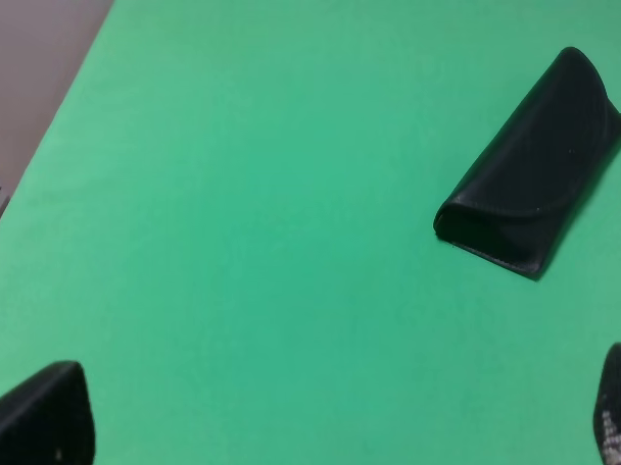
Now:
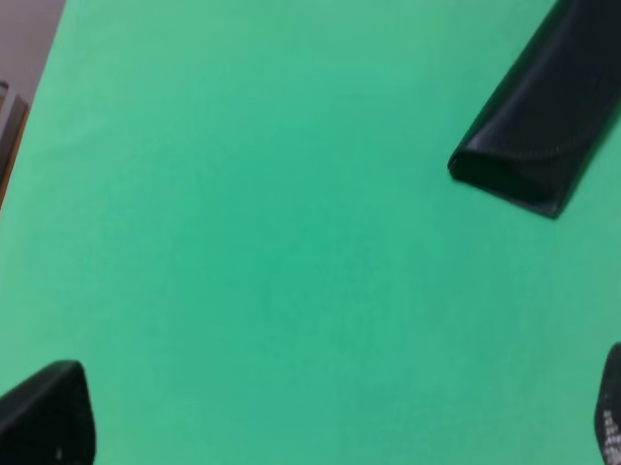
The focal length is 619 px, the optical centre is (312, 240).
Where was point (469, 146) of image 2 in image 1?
[455, 201]
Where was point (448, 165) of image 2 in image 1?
[434, 223]
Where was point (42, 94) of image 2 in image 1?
[45, 142]
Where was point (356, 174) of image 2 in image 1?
[345, 229]
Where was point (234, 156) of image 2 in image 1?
[226, 206]
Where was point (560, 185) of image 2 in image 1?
[541, 246]
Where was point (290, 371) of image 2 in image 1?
[266, 413]
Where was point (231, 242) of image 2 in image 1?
[215, 283]
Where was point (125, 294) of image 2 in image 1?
[99, 327]
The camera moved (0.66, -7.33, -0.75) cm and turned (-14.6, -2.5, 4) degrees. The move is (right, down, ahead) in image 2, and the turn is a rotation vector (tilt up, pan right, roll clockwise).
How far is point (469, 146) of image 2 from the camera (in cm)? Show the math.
Match in image 1: (455, 201)
Lens distortion: small
Corrected for the turn = (455, 201) rotated by (14.6, 2.5, -4) degrees = (483, 23)
Parallax in y = 23 - 146 = -123 px
Pixels from centre = 23 - 240 = -217 px
Depth = (focal length * move down - pixels from centre * move ahead) / parallax = (619 * (-7.33) - (-217) * (-0.75)) / (-123) = (-4537.27 - 162.75) / (-123) = -4700.02 / (-123) = 38.2 cm
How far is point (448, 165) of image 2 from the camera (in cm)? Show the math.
Match in image 1: (434, 223)
Lens distortion: small
Corrected for the turn = (434, 223) rotated by (14.6, 2.5, -4) degrees = (461, 49)
Parallax in y = 49 - 165 = -116 px
Pixels from centre = 49 - 240 = -191 px
Depth = (focal length * move down - pixels from centre * move ahead) / parallax = (619 * (-7.33) - (-191) * (-0.75)) / (-116) = (-4537.27 - 143.25) / (-116) = -4680.52 / (-116) = 40.3 cm
